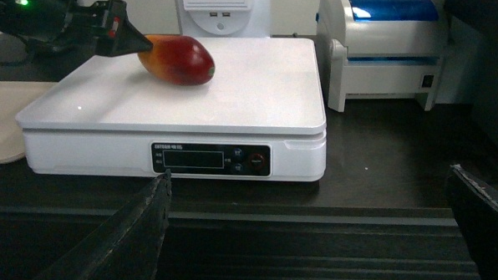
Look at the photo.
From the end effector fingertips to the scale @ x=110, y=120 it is 33.0 centimetres.
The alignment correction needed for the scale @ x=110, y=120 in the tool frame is 19.3 centimetres to the left and 12.7 centimetres down.
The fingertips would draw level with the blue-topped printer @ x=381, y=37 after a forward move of 39.6 centimetres.
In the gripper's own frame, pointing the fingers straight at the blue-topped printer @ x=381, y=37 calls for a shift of 13.7 centimetres to the right and 8.4 centimetres down.
